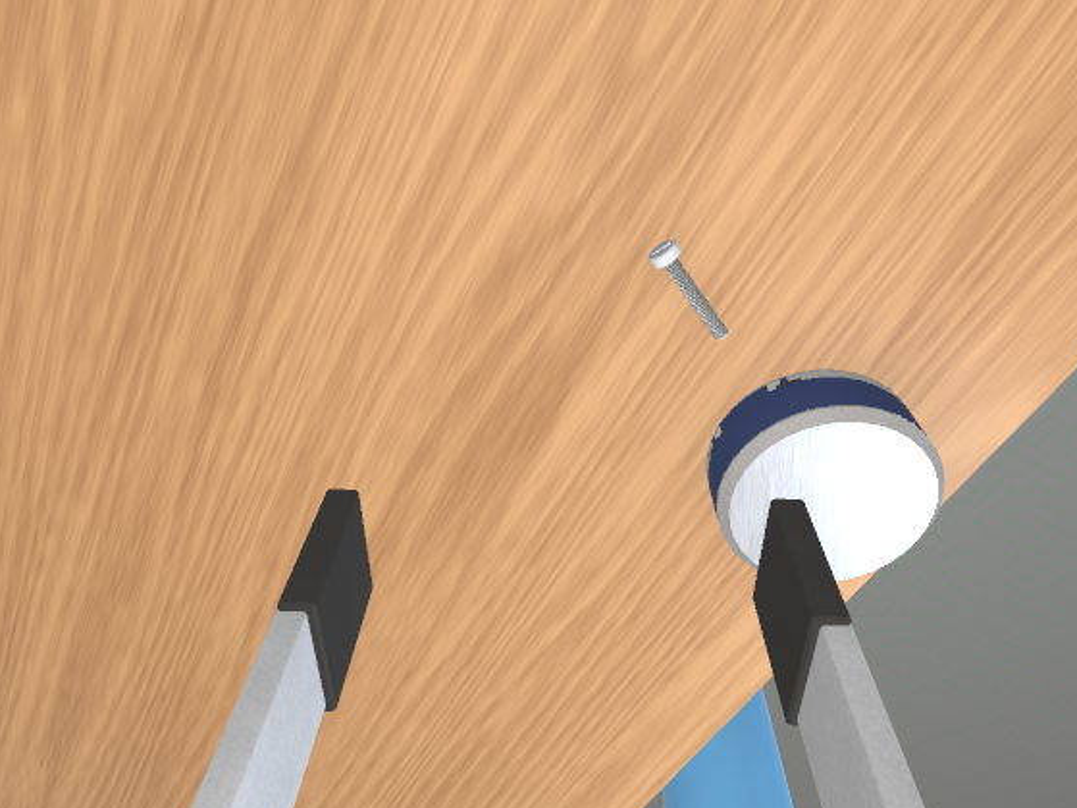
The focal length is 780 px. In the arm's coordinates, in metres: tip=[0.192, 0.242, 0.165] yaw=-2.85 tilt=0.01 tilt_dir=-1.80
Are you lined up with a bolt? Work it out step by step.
Bolt: at (686, 284)
Going straight down, the gripper lands at: (564, 265)
Offset right in the picture: about 0.044 m
Offset up in the picture: about -0.004 m
Picture right, in the arm's axes = (cos(yaw), sin(yaw)) = (cos(-2.85), sin(-2.85)) = (-0.958, -0.287)
Picture up, in the arm's axes = (-sin(yaw), cos(yaw)) = (0.287, -0.958)
Move = offset right * picture right + offset up * picture up = 0.044 * (-0.958, -0.287) + (-0.004) * (0.287, -0.958) = (-0.043, -0.009) m
Goal = tip + move = (0.192, 0.242) + (-0.043, -0.009) = (0.149, 0.233) m
Length of the move = sqrt((-0.043)^2 + (-0.009)^2) = 0.044 m
Lined up (within 0.02 m)? 0.044 >= 0.02, so no
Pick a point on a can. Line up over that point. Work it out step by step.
Can: at (829, 465)
Going straight down, the gripper lands at: (564, 265)
Offset right in the picture: about 0.098 m
Offset up in the picture: about -0.063 m
Picture right, in the arm's axes = (cos(yaw), sin(yaw)) = (cos(-2.85), sin(-2.85)) = (-0.958, -0.287)
Picture up, in the arm's axes = (-sin(yaw), cos(yaw)) = (0.287, -0.958)
Move = offset right * picture right + offset up * picture up = 0.098 * (-0.958, -0.287) + (-0.063) * (0.287, -0.958) = (-0.112, 0.032) m
Goal = tip + move = (0.192, 0.242) + (-0.112, 0.032) = (0.080, 0.274) m
Length of the move = sqrt((-0.112)^2 + 0.032^2) = 0.116 m
Lined up to begin with (within 0.02 m)? 0.116 >= 0.02, so no
